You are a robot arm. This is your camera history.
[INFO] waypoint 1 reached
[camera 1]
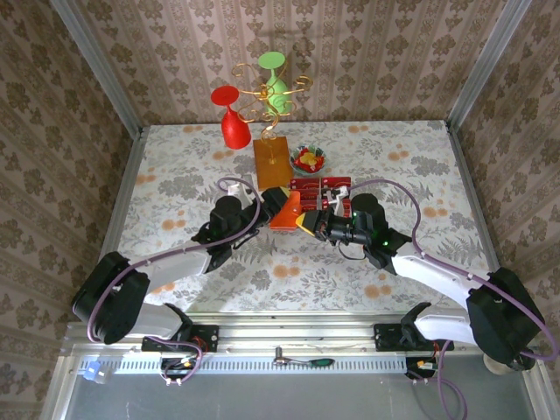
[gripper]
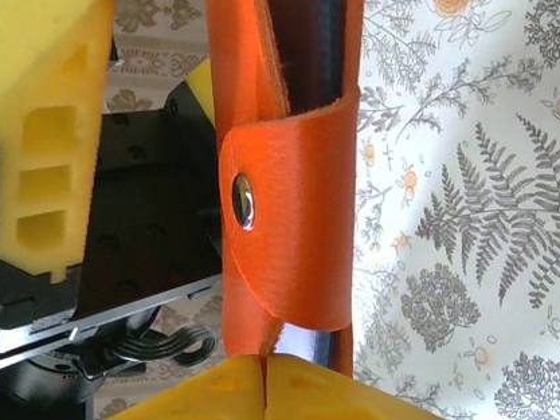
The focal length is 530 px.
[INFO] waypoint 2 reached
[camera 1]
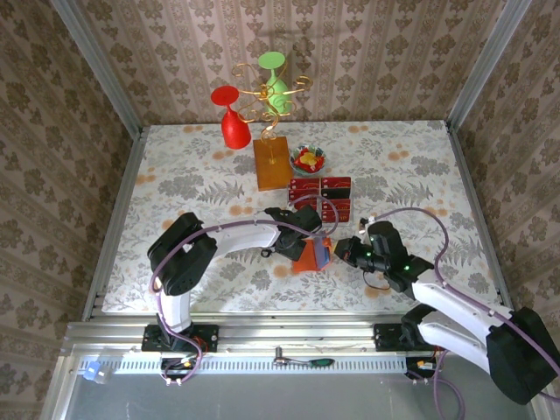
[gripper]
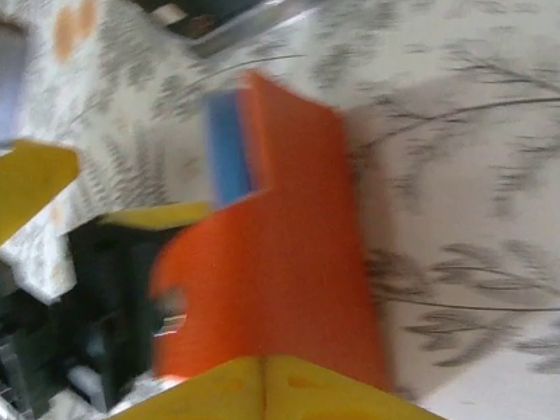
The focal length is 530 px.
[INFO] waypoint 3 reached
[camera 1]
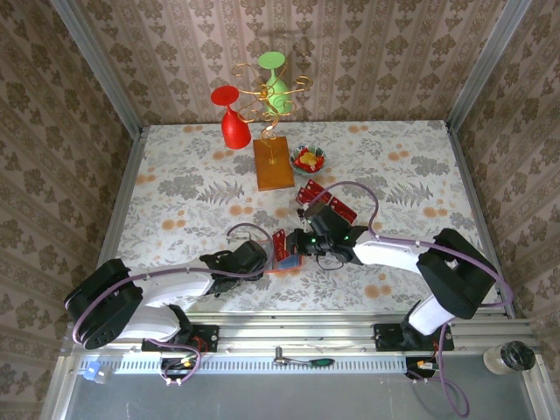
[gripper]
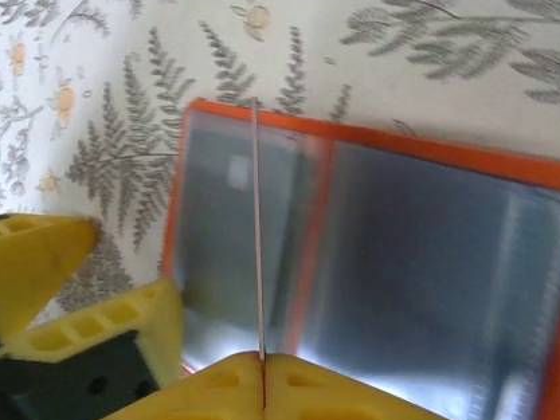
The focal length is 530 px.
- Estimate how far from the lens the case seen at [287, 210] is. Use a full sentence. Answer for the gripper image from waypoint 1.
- The picture puts the case seen at [287, 210] at a depth of 0.081 meters.
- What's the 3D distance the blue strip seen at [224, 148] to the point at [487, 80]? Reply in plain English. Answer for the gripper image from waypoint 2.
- Straight-line distance, the blue strip seen at [224, 148] to the point at [487, 80]: 0.074 meters.
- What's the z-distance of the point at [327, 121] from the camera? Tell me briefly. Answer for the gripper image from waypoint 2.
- The point at [327, 121] sits 0.173 meters from the camera.
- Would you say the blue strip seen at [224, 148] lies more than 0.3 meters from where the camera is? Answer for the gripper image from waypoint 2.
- No.
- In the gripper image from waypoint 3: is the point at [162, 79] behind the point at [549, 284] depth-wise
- Yes.
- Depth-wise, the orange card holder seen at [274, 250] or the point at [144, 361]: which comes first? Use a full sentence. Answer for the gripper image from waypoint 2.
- Between the orange card holder seen at [274, 250] and the point at [144, 361], the one more in the foreground is the orange card holder seen at [274, 250].
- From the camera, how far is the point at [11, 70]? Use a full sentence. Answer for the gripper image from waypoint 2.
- The distance from the camera to the point at [11, 70] is 0.147 meters.
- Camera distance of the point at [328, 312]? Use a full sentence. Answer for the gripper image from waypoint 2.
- Seen from the camera, the point at [328, 312] lies at a depth of 0.150 meters.
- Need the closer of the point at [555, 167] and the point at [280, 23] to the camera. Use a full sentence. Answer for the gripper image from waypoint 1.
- Between the point at [555, 167] and the point at [280, 23], the lens is nearest to the point at [280, 23].
